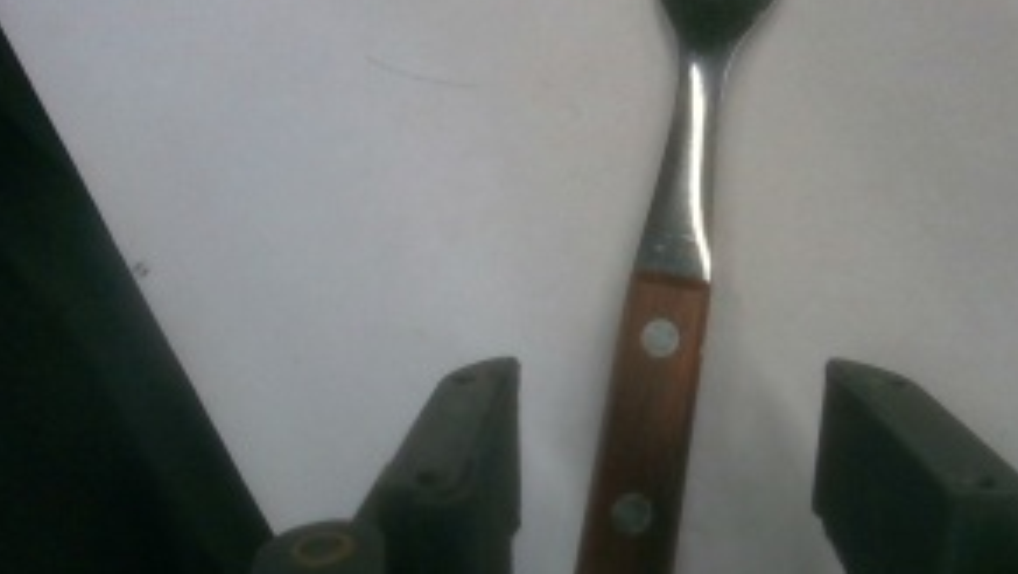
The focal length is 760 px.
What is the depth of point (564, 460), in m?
0.125
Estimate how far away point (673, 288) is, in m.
0.102
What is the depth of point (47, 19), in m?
0.144
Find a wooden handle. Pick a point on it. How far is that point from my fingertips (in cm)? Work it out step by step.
Where the fingertips would meet: at (661, 409), depth: about 11.2 cm
Wooden handle: at (624, 561), depth: about 9.4 cm
Ahead = object depth - fingertip depth = 9.4 - 11.2 = -1.8 cm
Right of the fingertips: about -0.6 cm
Down from the fingertips: about 1.8 cm
Distance = sqrt(ahead^2 + right^2 + down^2) = sqrt((-1.8)^2 + (-0.6)^2 + 1.8^2) = 2.6 cm
